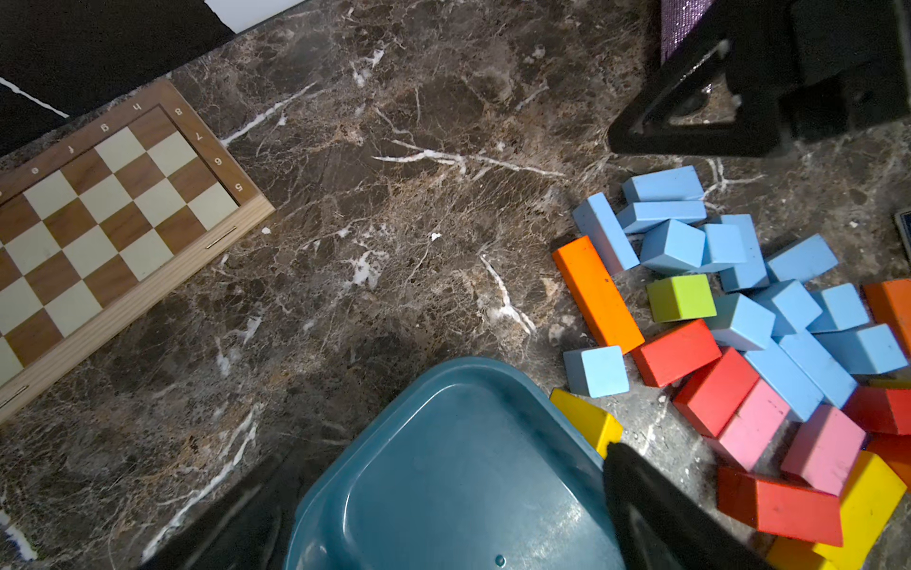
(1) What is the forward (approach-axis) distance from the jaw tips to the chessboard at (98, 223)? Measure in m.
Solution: 0.148
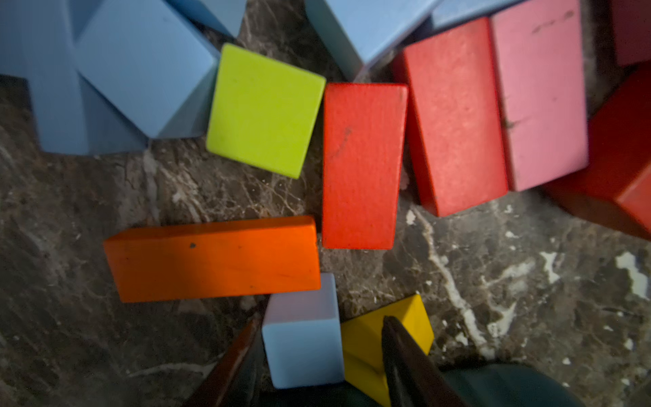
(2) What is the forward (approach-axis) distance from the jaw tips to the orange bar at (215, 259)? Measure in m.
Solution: 0.013
